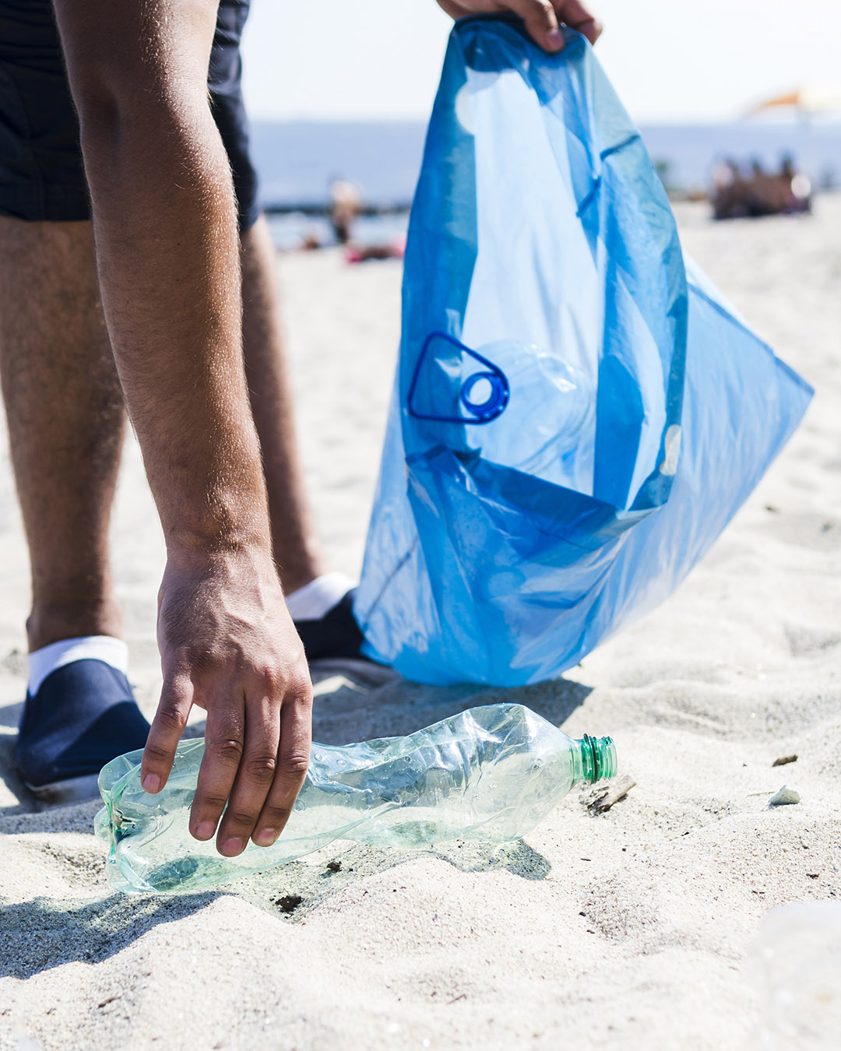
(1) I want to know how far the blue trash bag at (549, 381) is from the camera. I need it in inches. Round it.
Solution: 44
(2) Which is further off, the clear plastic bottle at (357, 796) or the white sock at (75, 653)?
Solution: white sock
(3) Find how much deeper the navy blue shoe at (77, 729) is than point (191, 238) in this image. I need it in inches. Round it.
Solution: 7
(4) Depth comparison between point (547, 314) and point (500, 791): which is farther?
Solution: point (547, 314)
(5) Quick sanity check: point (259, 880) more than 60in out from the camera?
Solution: No.
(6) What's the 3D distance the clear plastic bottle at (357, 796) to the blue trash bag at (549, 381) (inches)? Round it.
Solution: 14
